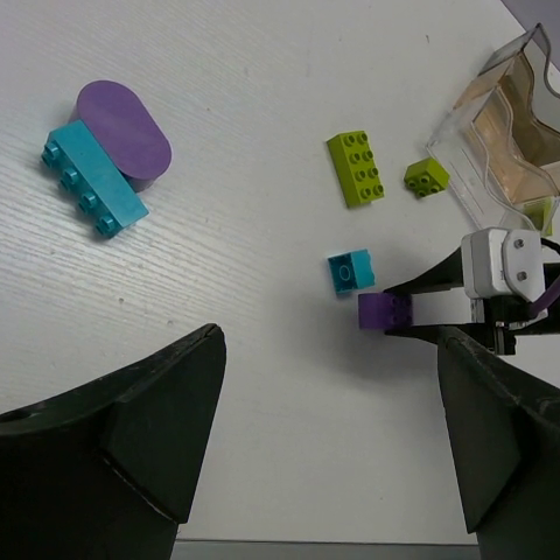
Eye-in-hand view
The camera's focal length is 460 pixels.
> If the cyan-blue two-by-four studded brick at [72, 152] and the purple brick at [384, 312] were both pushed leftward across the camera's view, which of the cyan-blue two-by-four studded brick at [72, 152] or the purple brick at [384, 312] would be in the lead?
the cyan-blue two-by-four studded brick
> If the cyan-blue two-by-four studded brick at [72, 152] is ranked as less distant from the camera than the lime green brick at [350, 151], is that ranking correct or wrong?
correct
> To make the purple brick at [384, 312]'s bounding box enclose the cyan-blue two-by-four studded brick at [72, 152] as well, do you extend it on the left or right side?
left
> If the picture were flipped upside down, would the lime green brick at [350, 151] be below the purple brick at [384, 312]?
yes
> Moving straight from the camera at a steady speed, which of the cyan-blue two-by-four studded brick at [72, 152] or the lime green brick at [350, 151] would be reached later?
the lime green brick
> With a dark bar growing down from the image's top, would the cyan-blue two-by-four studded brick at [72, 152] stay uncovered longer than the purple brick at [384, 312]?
no
